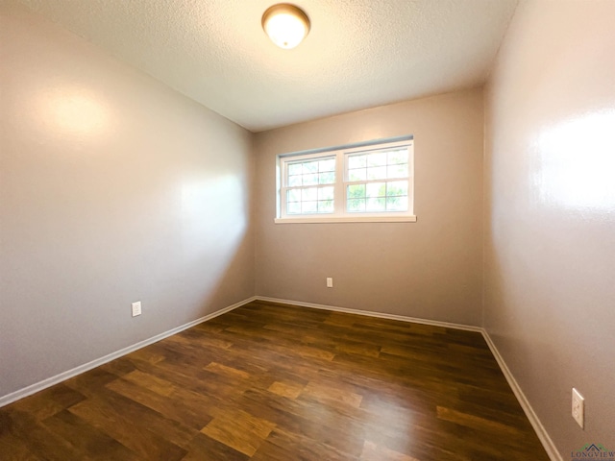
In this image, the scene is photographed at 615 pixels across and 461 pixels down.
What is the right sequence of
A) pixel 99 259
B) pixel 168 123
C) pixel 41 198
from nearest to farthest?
pixel 41 198
pixel 99 259
pixel 168 123

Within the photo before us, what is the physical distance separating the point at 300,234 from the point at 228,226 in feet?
3.18

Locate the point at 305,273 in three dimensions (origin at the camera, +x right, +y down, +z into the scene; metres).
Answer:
(-0.03, 0.59, 3.09)

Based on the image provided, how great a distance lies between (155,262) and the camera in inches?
84.2

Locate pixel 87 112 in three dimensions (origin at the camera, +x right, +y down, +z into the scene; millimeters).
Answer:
(-1660, -890, 1694)

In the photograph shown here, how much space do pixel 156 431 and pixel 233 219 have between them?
88.1 inches

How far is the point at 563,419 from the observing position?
94cm

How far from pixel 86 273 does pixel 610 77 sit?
2923 millimetres

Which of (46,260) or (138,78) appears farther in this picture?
(138,78)

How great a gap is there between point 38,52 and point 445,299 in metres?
3.88

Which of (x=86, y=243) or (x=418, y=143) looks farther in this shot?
(x=418, y=143)

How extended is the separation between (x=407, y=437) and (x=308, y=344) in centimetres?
107

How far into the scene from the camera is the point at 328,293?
2.96 meters

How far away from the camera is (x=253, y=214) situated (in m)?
3.41

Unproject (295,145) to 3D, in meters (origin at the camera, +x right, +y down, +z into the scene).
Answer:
(-0.17, -1.19, 3.13)

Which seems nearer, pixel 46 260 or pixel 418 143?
pixel 46 260

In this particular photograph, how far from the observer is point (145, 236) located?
6.77 feet

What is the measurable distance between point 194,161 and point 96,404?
7.06 ft

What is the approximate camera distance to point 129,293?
76.7 inches

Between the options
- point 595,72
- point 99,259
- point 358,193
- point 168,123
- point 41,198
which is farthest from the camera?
point 358,193

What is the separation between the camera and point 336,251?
9.55ft

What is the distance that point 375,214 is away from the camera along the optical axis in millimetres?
2777

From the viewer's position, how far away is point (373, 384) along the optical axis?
1.51 meters
